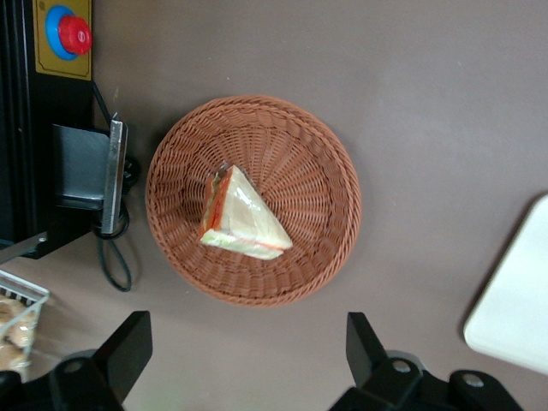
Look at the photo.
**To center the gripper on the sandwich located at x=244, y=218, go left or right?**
Left, as far as I can tell.

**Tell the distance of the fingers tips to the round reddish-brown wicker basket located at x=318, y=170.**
roughly 323mm

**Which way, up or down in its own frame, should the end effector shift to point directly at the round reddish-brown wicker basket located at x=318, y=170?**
Move the gripper up.

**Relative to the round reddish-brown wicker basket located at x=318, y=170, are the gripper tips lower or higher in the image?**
The gripper tips are lower in the image.

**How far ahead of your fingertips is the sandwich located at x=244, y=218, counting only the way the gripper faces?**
Approximately 245mm.

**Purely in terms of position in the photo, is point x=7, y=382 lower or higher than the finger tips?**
In the photo, point x=7, y=382 appears lower than the finger tips.

